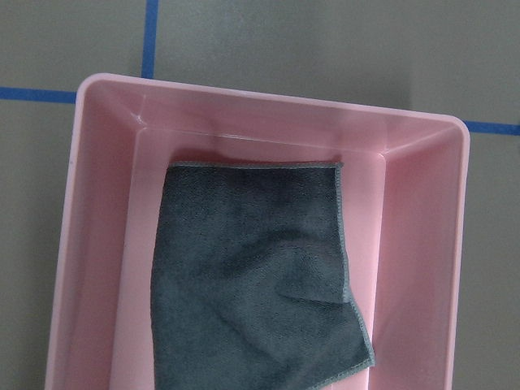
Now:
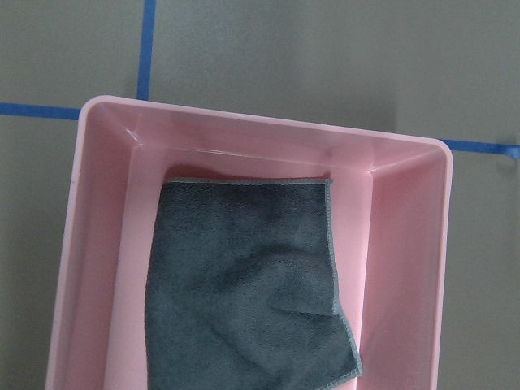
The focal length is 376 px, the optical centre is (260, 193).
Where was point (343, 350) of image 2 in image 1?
[354, 339]
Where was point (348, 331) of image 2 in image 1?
[360, 320]
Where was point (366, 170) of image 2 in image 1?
[379, 153]
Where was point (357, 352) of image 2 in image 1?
[369, 341]
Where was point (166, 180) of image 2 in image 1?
[170, 164]
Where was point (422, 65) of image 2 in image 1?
[438, 42]
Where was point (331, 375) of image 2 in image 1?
[341, 365]
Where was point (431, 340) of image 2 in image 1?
[446, 329]
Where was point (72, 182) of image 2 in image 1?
[71, 162]
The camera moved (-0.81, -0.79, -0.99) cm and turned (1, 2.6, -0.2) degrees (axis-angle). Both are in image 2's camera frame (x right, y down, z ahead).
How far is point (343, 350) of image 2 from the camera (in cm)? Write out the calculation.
Same point in image 1: (354, 339)
Lens distortion: small
Without the rotation = (354, 339) rotated by (-1, -2.6, 0.2) degrees = (336, 345)
Disparity in x = 336 - 343 = -7 px, too small to triangulate
Depth by eye ~ 34.0 cm
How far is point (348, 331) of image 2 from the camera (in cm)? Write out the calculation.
Same point in image 1: (360, 320)
Lens distortion: small
Without the rotation = (360, 320) rotated by (-1, -2.6, 0.2) degrees = (342, 326)
Disparity in x = 342 - 348 = -6 px, too small to triangulate
Depth by eye ~ 34.3 cm
